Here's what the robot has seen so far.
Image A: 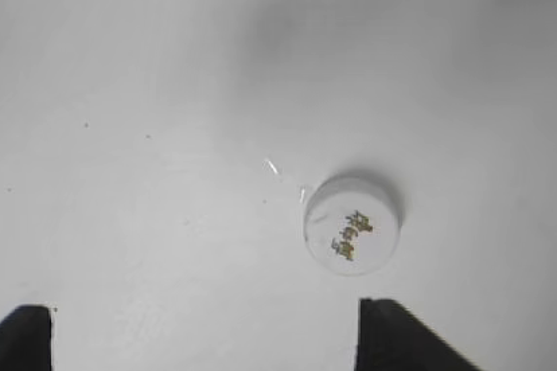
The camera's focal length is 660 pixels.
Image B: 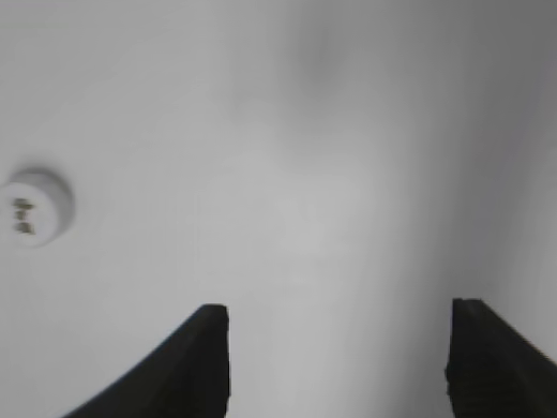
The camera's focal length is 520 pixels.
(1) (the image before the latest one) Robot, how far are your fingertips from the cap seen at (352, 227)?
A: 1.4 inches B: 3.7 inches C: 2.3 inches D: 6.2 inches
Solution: B
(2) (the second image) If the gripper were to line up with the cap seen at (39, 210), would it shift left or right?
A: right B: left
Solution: B
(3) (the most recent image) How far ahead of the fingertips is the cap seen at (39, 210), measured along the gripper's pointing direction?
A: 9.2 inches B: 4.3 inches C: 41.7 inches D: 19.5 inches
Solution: B
